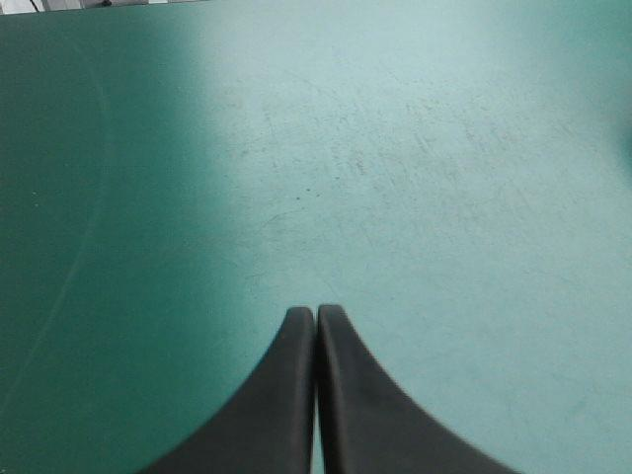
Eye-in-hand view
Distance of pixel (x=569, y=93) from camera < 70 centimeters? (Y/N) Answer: Y.
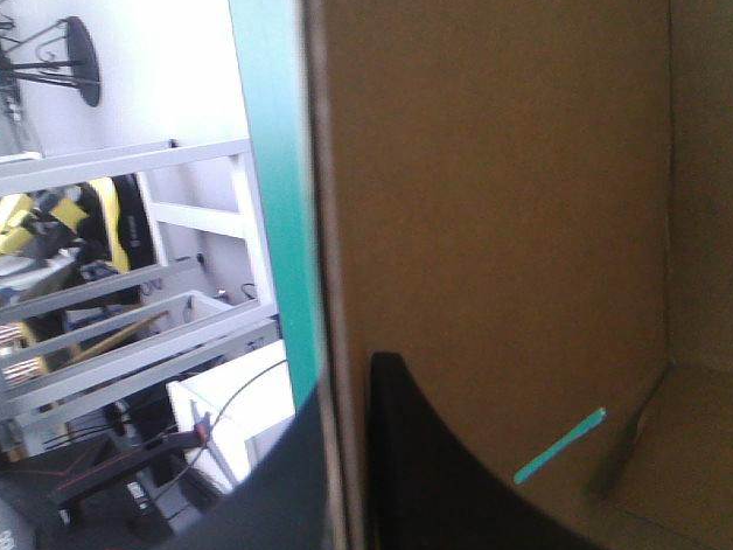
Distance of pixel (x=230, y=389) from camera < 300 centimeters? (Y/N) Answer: Y.
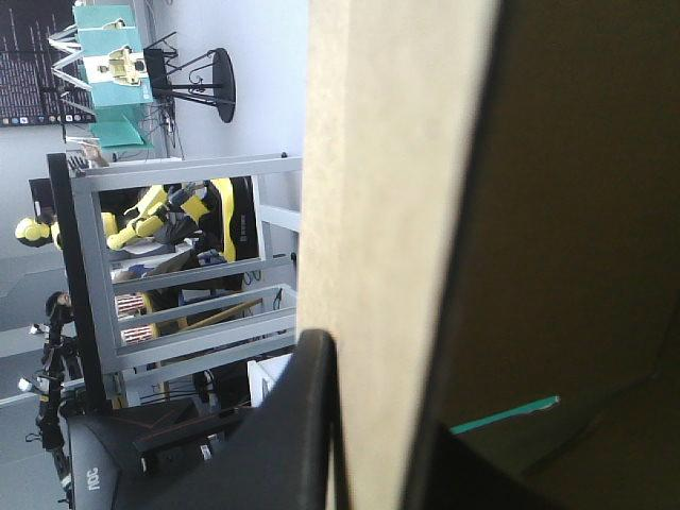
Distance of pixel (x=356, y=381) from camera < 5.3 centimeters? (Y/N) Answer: N.
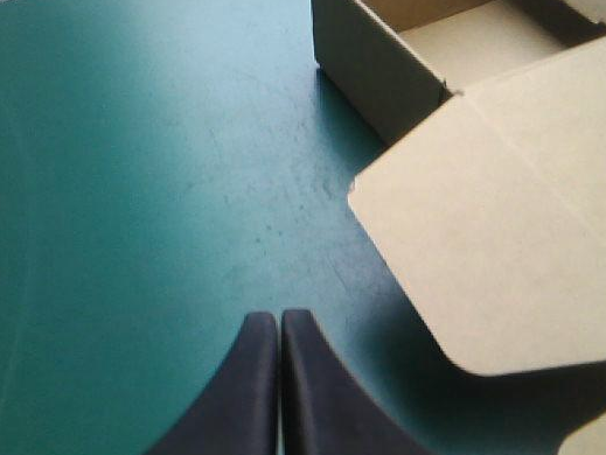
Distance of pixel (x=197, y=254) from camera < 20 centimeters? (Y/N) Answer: N.
